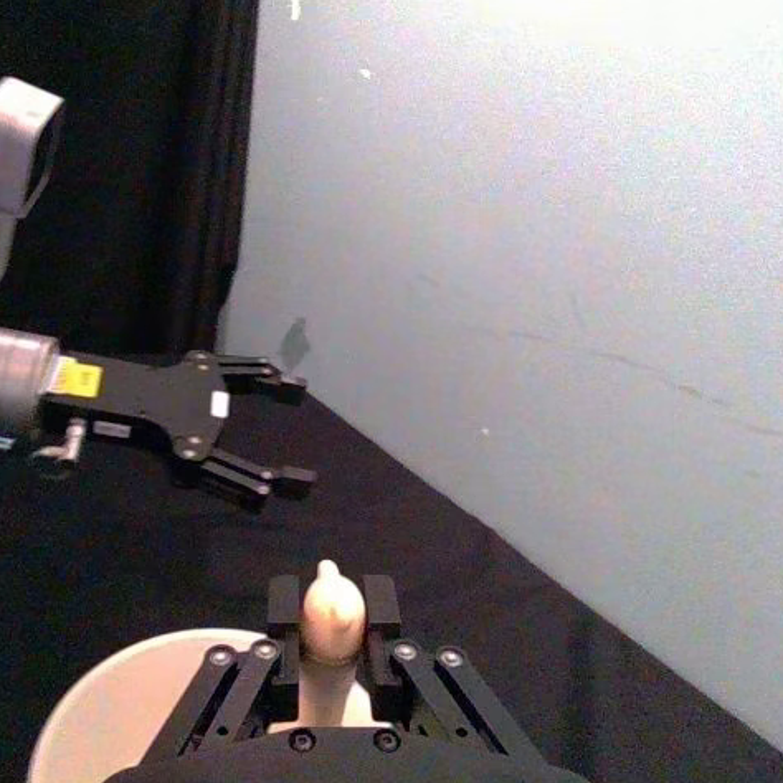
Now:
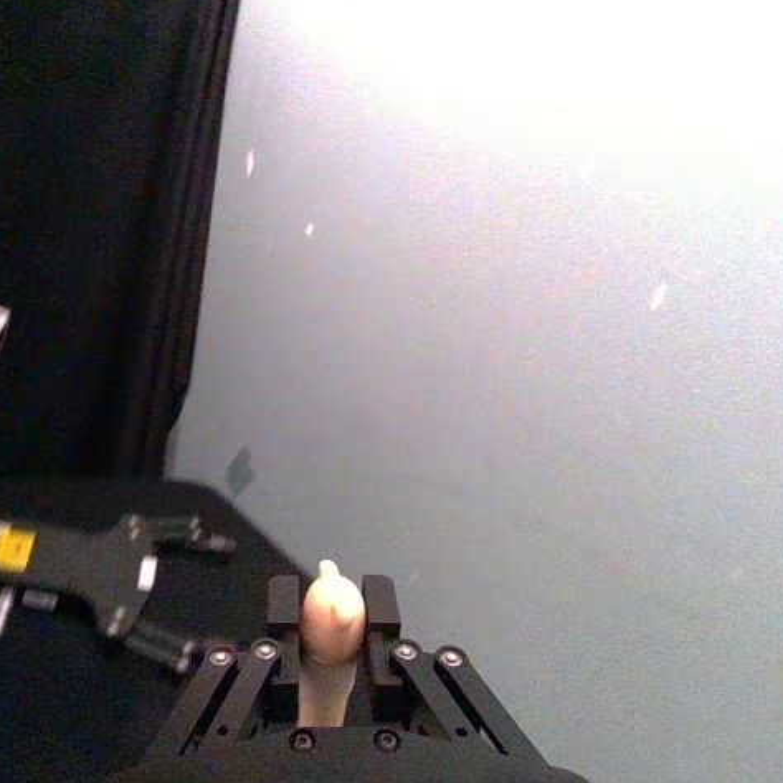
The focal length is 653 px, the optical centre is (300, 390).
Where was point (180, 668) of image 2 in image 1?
[262, 490]
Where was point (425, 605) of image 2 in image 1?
[499, 460]
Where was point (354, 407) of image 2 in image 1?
[420, 260]
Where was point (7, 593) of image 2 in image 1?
[78, 423]
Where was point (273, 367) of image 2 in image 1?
[329, 227]
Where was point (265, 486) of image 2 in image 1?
[322, 353]
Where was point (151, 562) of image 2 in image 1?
[222, 395]
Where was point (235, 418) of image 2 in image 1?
[288, 286]
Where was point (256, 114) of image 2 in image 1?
out of view
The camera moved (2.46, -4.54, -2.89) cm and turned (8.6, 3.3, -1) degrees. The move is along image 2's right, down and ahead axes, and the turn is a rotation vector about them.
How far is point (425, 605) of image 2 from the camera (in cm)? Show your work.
Same point in image 1: (499, 460)
Lens distortion: small
Corrected for the turn = (499, 460) rotated by (-8.6, -3.3, 1) degrees = (461, 563)
Parallax in y = 563 - 605 = -42 px
Pixels from centre = 563 - 390 = 173 px
Depth = (focal length · move down - pixels from centre · move ahead) / parallax = (653 · (-4.54) - 173 · (-2.89)) / (-42) = (-2964.62 - (-499.97)) / (-42) = -2464.65 / (-42) = 58.7 cm
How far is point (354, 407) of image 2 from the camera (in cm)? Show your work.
Same point in image 1: (420, 260)
Lens distortion: small
Corrected for the turn = (420, 260) rotated by (-8.6, -3.3, 1) degrees = (381, 362)
Parallax in y = 362 - 407 = -45 px
Pixels from centre = 362 - 390 = -28 px
Depth = (focal length · move down - pixels from centre · move ahead) / parallax = (653 · (-4.54) - (-28) · (-2.89)) / (-45) = (-2964.62 - 80.92) / (-45) = -3045.54 / (-45) = 67.7 cm
